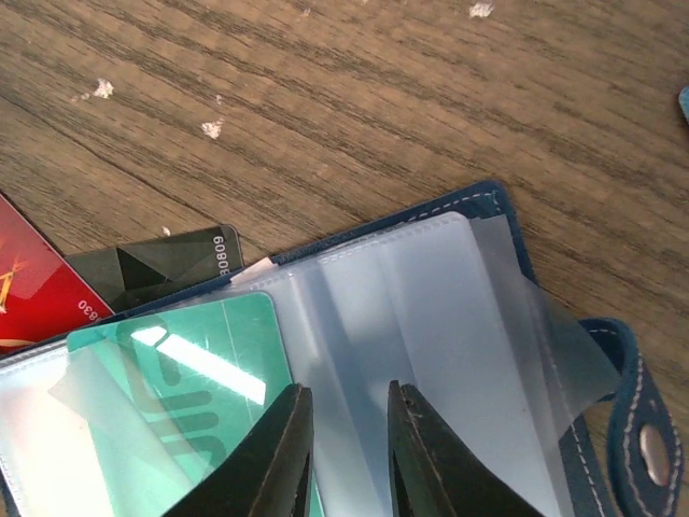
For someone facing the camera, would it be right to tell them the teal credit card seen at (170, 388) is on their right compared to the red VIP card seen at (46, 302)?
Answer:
no
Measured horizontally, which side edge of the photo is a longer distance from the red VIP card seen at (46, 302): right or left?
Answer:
right
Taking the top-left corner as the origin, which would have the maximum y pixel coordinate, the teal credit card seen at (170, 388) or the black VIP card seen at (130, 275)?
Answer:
the teal credit card
